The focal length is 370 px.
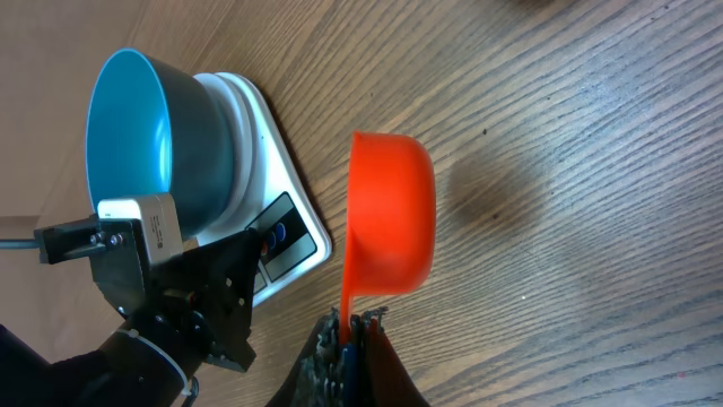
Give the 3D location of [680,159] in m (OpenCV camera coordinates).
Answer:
(0.149, -0.019, 0.168)

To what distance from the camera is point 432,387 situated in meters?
0.248

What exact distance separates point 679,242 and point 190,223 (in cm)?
30.0

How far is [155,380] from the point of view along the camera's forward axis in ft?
0.679

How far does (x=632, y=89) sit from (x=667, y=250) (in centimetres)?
7.9

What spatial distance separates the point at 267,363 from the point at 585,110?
13.09 inches

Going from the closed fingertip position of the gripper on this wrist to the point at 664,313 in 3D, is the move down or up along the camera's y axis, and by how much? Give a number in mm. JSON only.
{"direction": "down", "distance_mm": 19}

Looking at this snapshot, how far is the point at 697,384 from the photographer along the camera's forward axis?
0.548 ft

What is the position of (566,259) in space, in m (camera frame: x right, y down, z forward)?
(0.112, 0.031, 0.197)

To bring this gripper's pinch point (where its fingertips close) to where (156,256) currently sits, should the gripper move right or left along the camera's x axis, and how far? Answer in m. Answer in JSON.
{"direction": "left", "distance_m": 0.119}

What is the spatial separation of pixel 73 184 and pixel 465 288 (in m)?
0.753

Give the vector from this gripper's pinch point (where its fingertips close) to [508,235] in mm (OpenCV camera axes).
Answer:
(88, -15, 120)

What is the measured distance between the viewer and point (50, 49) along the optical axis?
0.502m

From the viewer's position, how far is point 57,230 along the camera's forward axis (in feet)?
0.665

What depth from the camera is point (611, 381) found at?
0.612 feet

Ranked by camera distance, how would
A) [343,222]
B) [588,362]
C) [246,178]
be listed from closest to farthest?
[588,362], [343,222], [246,178]

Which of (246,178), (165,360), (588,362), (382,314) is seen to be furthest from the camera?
(246,178)

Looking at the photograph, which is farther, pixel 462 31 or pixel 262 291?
pixel 262 291

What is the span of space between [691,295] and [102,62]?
715mm

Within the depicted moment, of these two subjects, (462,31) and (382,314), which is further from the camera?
(382,314)

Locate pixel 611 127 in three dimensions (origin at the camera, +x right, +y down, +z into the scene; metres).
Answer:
(0.127, -0.037, 0.183)

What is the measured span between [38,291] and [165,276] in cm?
84.7

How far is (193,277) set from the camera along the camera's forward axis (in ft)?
0.792

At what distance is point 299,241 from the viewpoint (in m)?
0.296

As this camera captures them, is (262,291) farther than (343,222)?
Yes

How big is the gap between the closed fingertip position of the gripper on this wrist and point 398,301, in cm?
17.4

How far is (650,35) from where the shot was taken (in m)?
0.173
